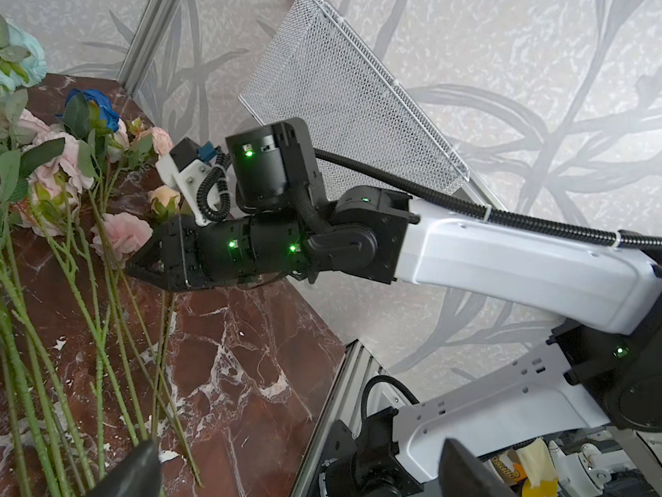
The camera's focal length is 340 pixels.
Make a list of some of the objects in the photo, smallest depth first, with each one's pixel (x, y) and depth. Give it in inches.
1. pink artificial flower: [67, 161], 16.1 in
2. pink artificial flower: [27, 121], 16.1 in
3. pink artificial flower: [64, 202], 16.5 in
4. blue artificial rose: [111, 118], 19.4 in
5. pink artificial flower: [115, 150], 21.0 in

